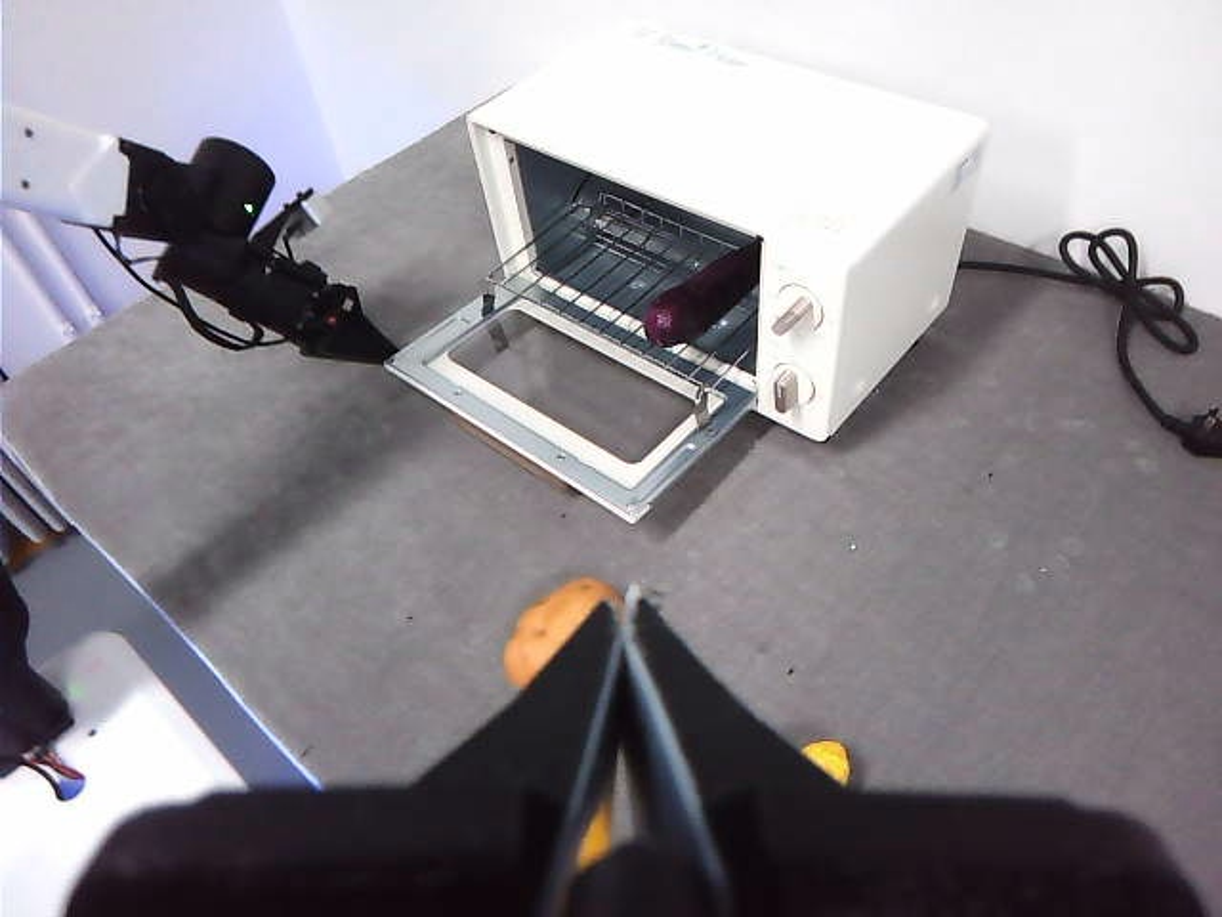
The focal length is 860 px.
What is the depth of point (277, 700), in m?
0.60
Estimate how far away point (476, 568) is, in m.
0.66
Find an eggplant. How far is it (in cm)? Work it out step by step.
Location: (690, 306)
Endpoints: (695, 274), (721, 316)
Size in pixels = √((721 − 695)² + (316 − 274)²) = 49 px
Physical size ≈ 3.9 cm
Depth = focal length × physical size / size in pixels = 860 × 3.9 / 49 = 68.4 cm
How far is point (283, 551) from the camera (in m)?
0.68
